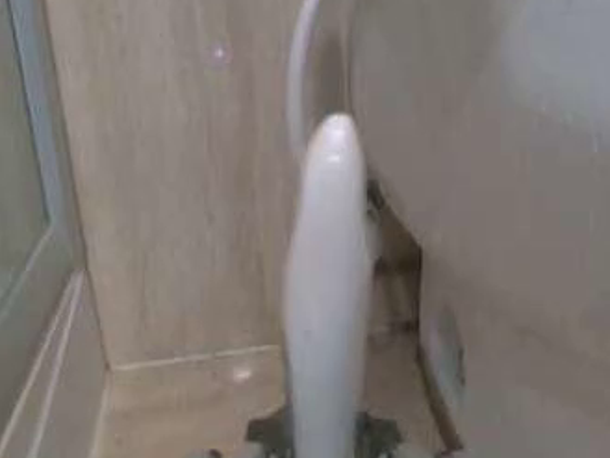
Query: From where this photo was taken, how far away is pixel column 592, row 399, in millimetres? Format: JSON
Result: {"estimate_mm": 460}
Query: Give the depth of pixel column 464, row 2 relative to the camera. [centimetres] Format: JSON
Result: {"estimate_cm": 39.8}
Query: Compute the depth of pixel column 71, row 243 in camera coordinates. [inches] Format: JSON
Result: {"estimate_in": 29.2}
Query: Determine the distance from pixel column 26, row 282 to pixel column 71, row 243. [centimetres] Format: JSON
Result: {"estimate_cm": 10.6}
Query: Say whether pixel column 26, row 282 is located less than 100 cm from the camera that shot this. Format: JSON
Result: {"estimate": true}
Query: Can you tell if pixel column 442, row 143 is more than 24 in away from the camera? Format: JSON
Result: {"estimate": false}
